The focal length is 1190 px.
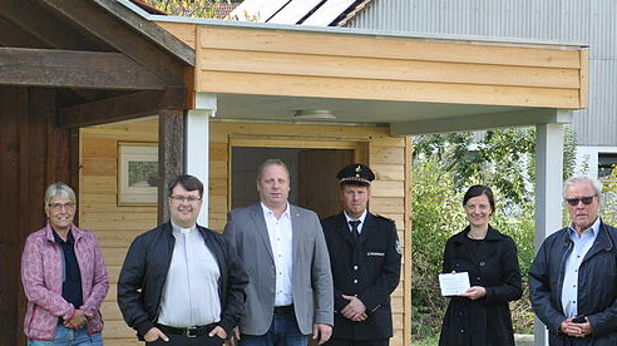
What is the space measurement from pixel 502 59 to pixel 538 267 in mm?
1427

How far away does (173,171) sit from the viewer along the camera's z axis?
239 inches

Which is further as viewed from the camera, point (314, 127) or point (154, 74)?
point (314, 127)

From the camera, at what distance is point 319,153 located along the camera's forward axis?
9187mm

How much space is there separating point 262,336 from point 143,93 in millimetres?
1459

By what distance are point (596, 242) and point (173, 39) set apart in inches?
92.8

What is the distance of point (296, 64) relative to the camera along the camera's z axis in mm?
6416

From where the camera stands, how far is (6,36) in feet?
23.4

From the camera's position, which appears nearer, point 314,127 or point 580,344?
point 580,344

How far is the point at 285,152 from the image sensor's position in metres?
10.6

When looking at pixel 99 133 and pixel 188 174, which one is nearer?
pixel 188 174

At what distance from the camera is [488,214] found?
634 cm

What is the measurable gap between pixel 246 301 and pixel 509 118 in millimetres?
2199

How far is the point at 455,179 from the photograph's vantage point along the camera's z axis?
57.2 ft

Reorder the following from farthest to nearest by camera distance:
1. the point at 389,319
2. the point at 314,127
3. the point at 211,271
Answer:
the point at 314,127, the point at 389,319, the point at 211,271

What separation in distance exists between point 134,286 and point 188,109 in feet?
3.34

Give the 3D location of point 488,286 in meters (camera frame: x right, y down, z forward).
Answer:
(0.97, 0.61, 6.36)

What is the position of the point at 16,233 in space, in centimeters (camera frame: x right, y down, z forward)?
(-181, 38, 733)

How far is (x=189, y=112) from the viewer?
6181mm

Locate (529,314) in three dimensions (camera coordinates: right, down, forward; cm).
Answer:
(254, 162, 1358)

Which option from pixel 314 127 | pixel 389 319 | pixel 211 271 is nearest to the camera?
pixel 211 271

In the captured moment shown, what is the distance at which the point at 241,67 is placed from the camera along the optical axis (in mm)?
6270

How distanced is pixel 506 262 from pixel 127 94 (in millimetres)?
2290
